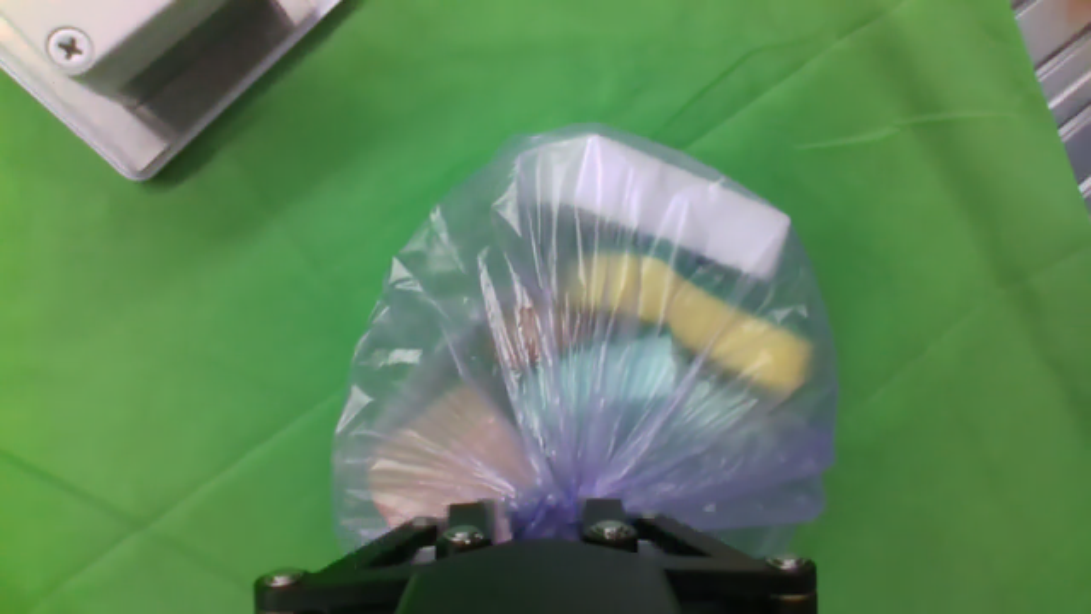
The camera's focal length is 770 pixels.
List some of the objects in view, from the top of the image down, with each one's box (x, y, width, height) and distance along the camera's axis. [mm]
1. silver metal plate: [0, 0, 341, 181]; 299 mm
2. yellow sponge: [568, 252, 243, 144]; 280 mm

